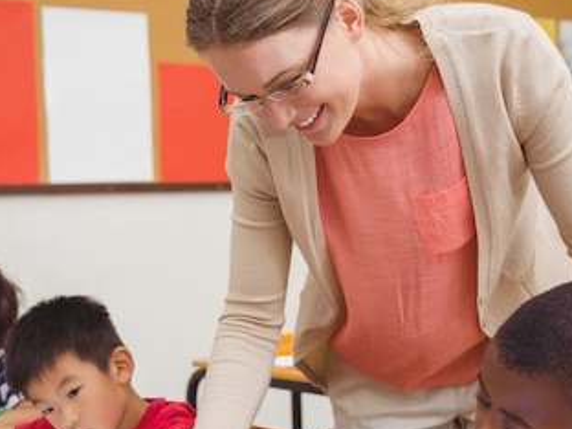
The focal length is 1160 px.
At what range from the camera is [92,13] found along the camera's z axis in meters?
3.73

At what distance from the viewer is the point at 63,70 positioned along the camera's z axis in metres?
3.68

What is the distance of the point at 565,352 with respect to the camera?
108 cm

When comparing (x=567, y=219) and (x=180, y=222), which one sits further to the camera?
(x=180, y=222)

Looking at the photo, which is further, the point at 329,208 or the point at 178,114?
the point at 178,114

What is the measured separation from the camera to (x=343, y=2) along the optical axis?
1.36 metres

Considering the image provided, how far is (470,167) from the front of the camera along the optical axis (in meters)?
1.50

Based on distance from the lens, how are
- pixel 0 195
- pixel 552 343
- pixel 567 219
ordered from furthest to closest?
pixel 0 195, pixel 567 219, pixel 552 343

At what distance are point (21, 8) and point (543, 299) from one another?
9.11 ft

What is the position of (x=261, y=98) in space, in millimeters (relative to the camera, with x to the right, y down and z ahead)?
(-28, -132, 1320)

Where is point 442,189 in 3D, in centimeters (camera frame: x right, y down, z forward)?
(20, -3, 152)

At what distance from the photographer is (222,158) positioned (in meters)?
4.08

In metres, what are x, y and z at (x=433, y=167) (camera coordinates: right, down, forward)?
(0.19, -0.06, 1.52)

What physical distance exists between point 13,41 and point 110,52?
0.33 m

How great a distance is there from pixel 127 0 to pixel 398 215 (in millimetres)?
2462

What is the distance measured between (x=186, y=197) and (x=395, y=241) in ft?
8.19

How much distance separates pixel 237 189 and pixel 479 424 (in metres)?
0.61

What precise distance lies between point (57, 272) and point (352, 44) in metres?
2.46

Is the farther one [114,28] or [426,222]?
[114,28]

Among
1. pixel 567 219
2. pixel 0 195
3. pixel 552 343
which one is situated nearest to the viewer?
pixel 552 343

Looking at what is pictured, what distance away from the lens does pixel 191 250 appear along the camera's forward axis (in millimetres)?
4015

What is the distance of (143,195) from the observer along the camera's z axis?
12.7ft

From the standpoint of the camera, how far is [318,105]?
4.36 ft
